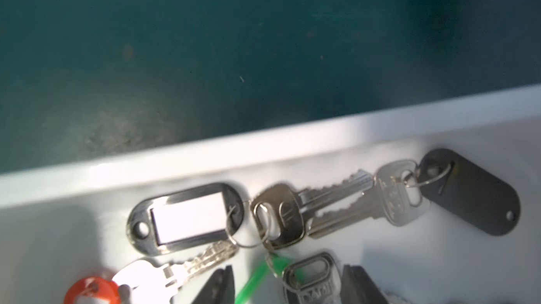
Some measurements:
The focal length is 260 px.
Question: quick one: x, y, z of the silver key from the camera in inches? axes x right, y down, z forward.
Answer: (0.4, 2.3, 4.3)

